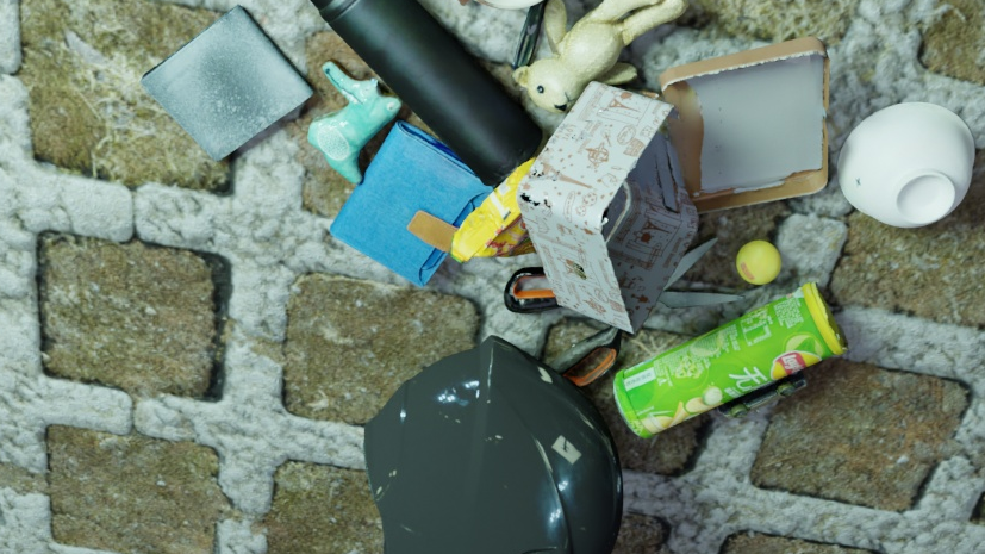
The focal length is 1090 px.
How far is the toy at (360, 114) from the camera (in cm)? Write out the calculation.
Edge pixels: (375, 79), (329, 165)
True size parallel to the image plane ≈ 8.4 cm
Size in pixels = √((375 − 329)² + (165 − 79)²) = 98 px
Distance from the camera = focal length × true size ÷ size in pixels = 1090 × 8.4 ÷ 98 = 93.4 cm
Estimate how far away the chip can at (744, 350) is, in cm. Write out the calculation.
Edge pixels: (621, 415), (831, 315)
True size parallel to the image plane ≈ 22.1 cm
Size in pixels = √((831 − 621)² + (415 − 315)²) = 233 px
Distance from the camera = focal length × true size ÷ size in pixels = 1090 × 22.1 ÷ 233 = 103.4 cm
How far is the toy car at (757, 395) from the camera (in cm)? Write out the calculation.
Edge pixels: (719, 413), (806, 376)
True size parallel to the image plane ≈ 9.2 cm
Size in pixels = √((806 − 719)² + (413 − 376)²) = 95 px
Distance from the camera = focal length × true size ÷ size in pixels = 1090 × 9.2 ÷ 95 = 105.6 cm
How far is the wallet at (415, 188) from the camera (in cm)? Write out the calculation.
Edge pixels: (444, 145), (373, 260)
True size parallel to the image plane ≈ 12.1 cm
Size in pixels = √((444 − 373)² + (260 − 145)²) = 135 px
Distance from the camera = focal length × true size ÷ size in pixels = 1090 × 12.1 ÷ 135 = 97.7 cm
